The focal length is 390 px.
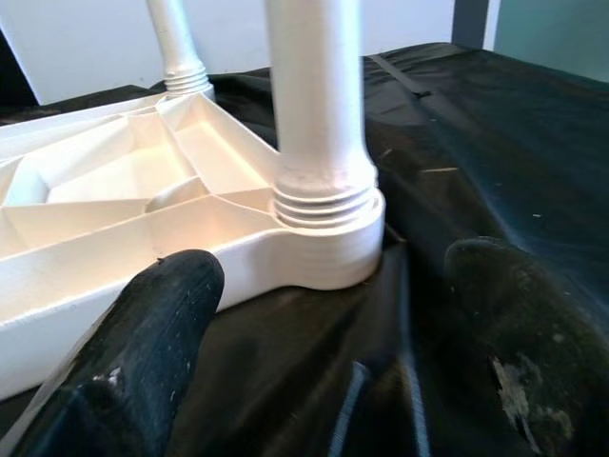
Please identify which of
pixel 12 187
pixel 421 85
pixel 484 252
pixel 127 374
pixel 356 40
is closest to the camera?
pixel 127 374

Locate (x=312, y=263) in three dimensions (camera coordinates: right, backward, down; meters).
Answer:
(0.003, -0.159, 0.016)

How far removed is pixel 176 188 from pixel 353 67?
0.372ft

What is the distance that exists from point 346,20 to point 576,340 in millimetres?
115

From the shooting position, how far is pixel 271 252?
16.1cm

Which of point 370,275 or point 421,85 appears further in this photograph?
point 421,85

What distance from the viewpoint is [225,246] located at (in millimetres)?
151

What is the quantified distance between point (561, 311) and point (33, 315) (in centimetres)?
15.3

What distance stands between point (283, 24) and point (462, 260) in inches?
3.79

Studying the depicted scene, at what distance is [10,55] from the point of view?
0.554m

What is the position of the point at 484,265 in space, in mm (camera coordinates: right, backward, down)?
(39, -84, 9)

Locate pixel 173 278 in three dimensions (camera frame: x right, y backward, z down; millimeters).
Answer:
(-27, -77, 11)

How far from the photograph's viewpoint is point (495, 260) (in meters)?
0.081

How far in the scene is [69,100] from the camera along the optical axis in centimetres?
57.0

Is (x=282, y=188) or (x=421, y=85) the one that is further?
(x=421, y=85)

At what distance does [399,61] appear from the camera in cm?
58.0

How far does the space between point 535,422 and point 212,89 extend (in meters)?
0.444

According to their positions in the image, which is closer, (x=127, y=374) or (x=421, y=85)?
(x=127, y=374)

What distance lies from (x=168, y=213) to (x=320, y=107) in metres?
0.082

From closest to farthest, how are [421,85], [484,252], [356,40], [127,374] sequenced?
[127,374], [484,252], [356,40], [421,85]

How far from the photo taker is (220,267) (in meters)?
0.100

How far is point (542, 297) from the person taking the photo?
0.067 m

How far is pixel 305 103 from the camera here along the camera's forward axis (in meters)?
0.140
